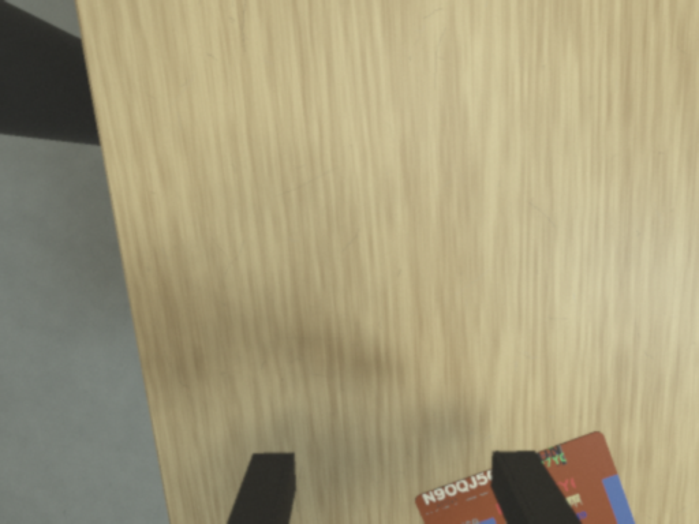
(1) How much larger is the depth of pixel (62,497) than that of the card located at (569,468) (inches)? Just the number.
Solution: 42.3
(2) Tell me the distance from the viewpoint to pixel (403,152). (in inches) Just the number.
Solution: 6.4
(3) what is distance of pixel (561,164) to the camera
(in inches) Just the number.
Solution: 6.4
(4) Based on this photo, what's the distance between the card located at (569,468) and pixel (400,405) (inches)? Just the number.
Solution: 3.1
